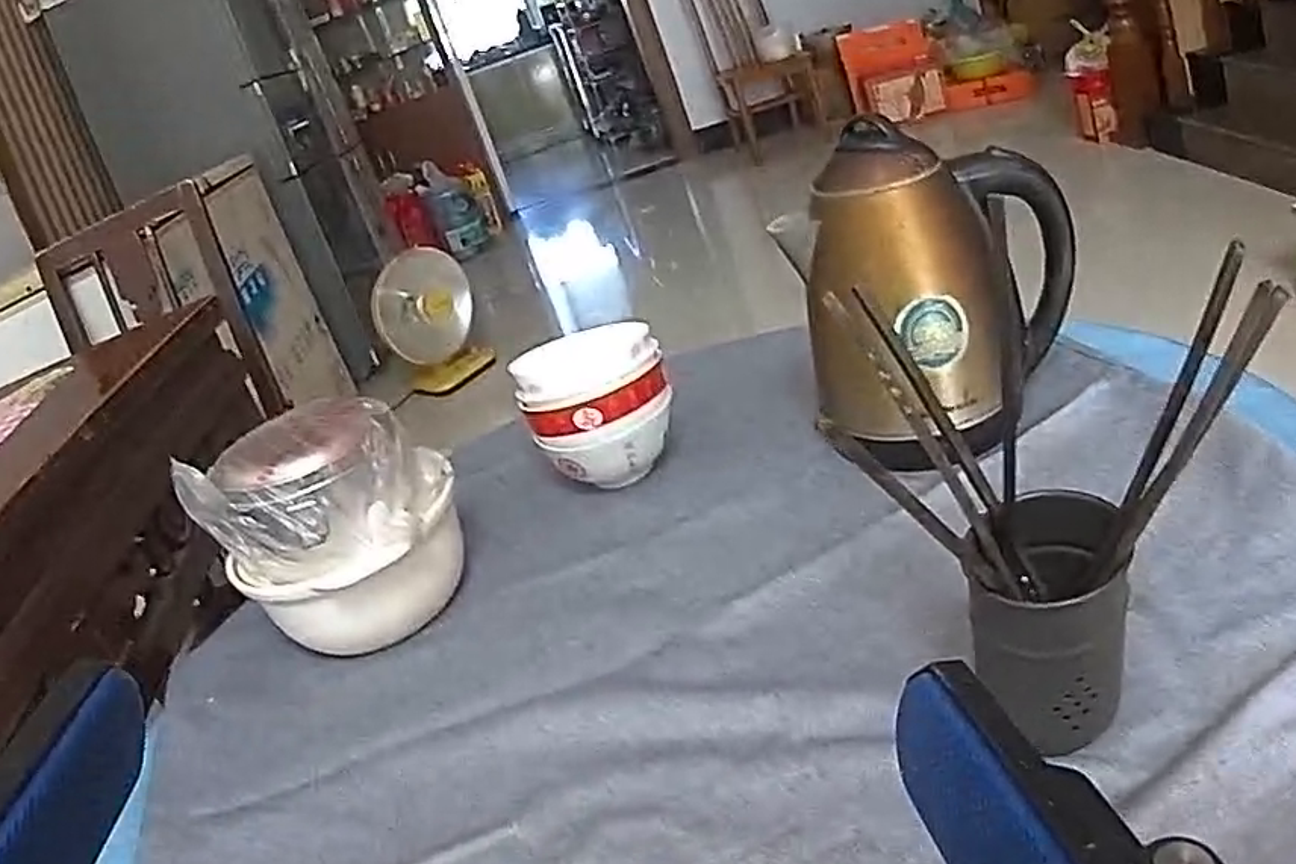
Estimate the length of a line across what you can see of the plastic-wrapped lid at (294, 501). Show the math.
True size ~ 15.0 cm
Opposite edges: (209, 533), (407, 459)
Size in the image = sqrt((407 - 209)**2 + (533 - 459)**2) = 211 px
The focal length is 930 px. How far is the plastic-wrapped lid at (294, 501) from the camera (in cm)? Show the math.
Depth = focal length * true size / size in the image = 930 * 15.0 / 211 = 66.1 cm
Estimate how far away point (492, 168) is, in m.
4.662
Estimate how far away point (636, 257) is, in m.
3.502
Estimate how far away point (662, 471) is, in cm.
73.9
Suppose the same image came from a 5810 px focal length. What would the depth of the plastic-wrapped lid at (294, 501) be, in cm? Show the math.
Depth = focal length * true size / size in the image = 5810 * 15.0 / 211 = 413.0 cm
